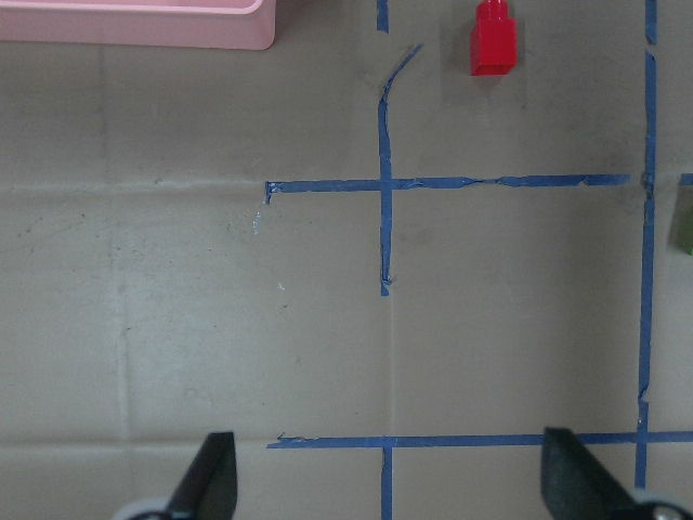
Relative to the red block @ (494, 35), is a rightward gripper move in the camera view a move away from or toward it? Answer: Toward.
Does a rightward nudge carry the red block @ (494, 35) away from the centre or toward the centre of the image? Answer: Away from the centre.
